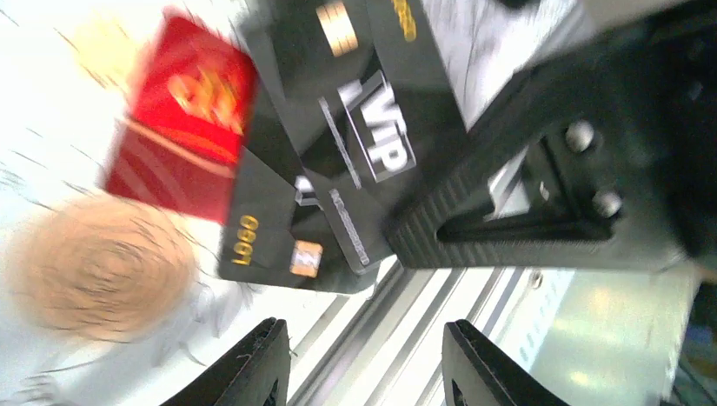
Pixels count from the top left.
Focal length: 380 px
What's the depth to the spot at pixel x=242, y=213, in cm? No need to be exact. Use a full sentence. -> In camera coordinates, the spot at pixel x=242, y=213 has a depth of 12 cm.
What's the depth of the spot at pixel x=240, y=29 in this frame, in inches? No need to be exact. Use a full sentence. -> The range from the camera to the spot at pixel x=240, y=29 is 5 in.
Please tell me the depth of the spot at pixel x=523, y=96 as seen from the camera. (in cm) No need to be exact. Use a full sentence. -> The camera sees the spot at pixel x=523, y=96 at a depth of 11 cm.
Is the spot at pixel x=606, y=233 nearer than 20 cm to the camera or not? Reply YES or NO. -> YES
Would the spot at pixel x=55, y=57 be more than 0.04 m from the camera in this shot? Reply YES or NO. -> YES
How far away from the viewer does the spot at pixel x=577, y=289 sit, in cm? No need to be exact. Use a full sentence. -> Along the camera's viewing axis, the spot at pixel x=577, y=289 is 31 cm out.
